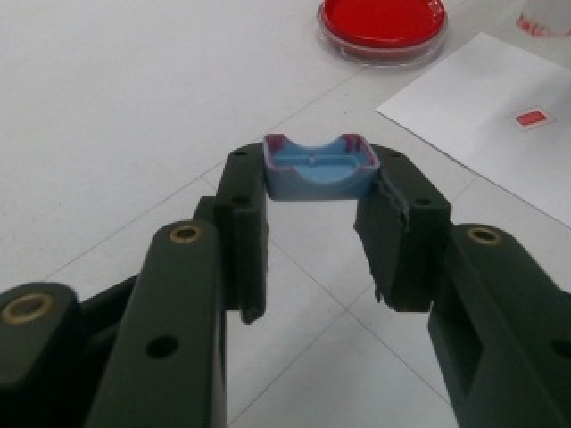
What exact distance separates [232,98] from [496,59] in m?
0.159

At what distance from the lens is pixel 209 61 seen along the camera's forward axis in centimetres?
24.0

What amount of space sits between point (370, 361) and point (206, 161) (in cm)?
11.8

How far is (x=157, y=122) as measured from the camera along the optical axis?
0.688ft

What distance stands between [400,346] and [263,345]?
0.049 meters

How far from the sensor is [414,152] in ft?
0.623

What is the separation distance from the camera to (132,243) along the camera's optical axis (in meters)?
0.165

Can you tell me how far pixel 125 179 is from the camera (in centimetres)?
18.6

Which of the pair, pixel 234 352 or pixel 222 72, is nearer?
pixel 234 352

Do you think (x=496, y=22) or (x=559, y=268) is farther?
(x=496, y=22)

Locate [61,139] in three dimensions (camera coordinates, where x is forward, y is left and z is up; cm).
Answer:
(20.4, 11.8, 3.9)

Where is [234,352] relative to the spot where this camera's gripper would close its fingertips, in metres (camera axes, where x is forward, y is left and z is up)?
(0.030, 0.023, -0.054)

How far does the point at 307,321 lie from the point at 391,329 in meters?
0.031

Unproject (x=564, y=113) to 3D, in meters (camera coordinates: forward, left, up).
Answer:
(0.202, -0.147, 0.053)

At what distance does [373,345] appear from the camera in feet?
0.450

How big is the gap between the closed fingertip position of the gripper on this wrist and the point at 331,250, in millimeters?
58

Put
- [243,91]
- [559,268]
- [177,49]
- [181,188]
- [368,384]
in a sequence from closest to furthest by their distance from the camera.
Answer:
[368,384] → [559,268] → [181,188] → [243,91] → [177,49]

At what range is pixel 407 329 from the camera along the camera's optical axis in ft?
0.460

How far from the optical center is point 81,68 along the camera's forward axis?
0.790ft

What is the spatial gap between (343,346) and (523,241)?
88 mm

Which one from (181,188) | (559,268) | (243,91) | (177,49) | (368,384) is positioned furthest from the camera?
(177,49)

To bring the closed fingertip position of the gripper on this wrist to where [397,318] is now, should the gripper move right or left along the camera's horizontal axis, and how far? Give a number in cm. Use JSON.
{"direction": "right", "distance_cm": 3.6}

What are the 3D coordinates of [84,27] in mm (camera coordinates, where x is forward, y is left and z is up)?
(268, 140, 130)

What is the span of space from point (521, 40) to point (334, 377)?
23.8cm

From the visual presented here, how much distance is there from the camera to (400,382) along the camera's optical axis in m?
0.130

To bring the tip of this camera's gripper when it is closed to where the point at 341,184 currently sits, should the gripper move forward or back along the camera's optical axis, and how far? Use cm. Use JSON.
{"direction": "back", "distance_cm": 2.7}

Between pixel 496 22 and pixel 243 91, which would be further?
pixel 496 22
